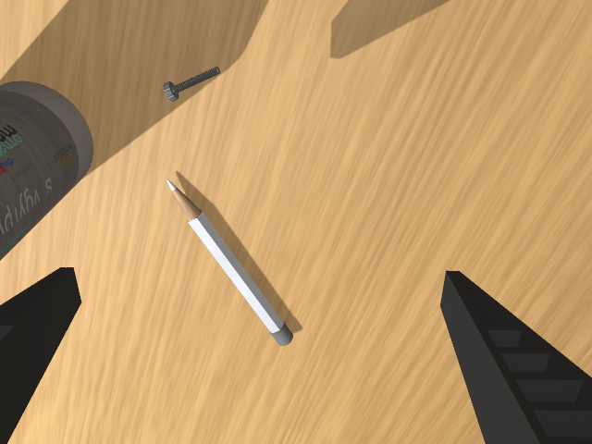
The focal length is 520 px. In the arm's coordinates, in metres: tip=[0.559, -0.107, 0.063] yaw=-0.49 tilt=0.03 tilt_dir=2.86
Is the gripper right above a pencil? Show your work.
Pencil: at (232, 267)
Spot straight below the gripper: (280, 162)
Error right in the image ≈ -0.021 m
Error up in the image ≈ -0.046 m
Image right, in the arm's axes = (cos(yaw), sin(yaw)) = (cos(-0.49), sin(-0.49)) = (0.882, -0.471)
Image up, in the arm's axes = (-sin(yaw), cos(yaw)) = (0.471, 0.882)
Move = error right × image right + error up × image up = -0.021 × (0.882, -0.471) + (-0.046) × (0.471, 0.882) = (-0.040, -0.031) m
New position = tip + move = (0.559, -0.107) + (-0.040, -0.031) = (0.519, -0.138) m
Distance to move = √((-0.040)² + (-0.031)²) = 0.051 m
Lined up (within 0.02 m)? 0.051 ≥ 0.02, so no
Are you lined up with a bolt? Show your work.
Bolt: at (190, 82)
Spot straight below the gripper: (280, 162)
Error right in the image ≈ -0.033 m
Error up in the image ≈ 0.034 m
Image right, in the arm's axes = (cos(yaw), sin(yaw)) = (cos(-0.49), sin(-0.49)) = (0.882, -0.471)
Image up, in the arm's axes = (-sin(yaw), cos(yaw)) = (0.471, 0.882)
Move = error right × image right + error up × image up = -0.033 × (0.882, -0.471) + 0.034 × (0.471, 0.882) = (-0.013, 0.046) m
New position = tip + move = (0.559, -0.107) + (-0.013, 0.046) = (0.546, -0.061) m
Distance to move = √((-0.013)² + 0.046²) = 0.048 m
Lined up (within 0.02 m)? 0.048 ≥ 0.02, so no
